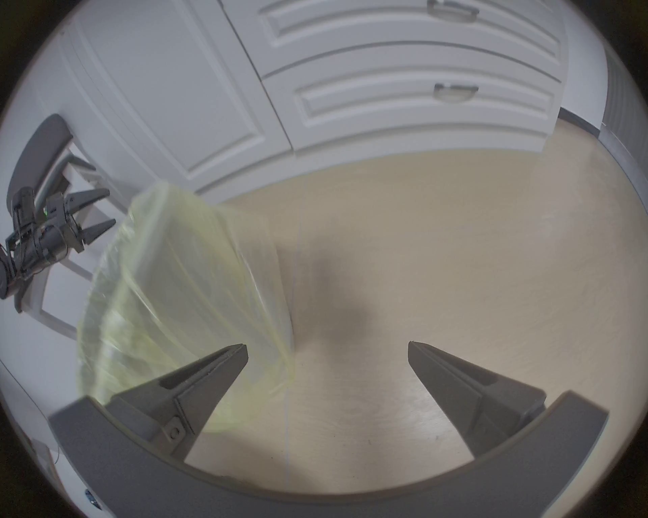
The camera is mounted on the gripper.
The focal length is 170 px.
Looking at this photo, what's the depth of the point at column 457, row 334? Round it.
~19 cm.
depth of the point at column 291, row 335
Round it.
~26 cm.
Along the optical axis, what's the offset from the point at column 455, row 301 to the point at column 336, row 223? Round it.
~13 cm.
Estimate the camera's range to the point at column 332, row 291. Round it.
~28 cm.
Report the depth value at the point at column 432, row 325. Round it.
~21 cm.
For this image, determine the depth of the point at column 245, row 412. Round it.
~22 cm.
